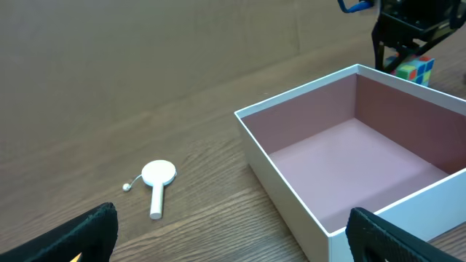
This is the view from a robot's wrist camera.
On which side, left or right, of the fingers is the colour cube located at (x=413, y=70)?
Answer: Right, I think.
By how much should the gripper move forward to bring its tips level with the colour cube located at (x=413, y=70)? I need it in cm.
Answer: Roughly 28.2cm.
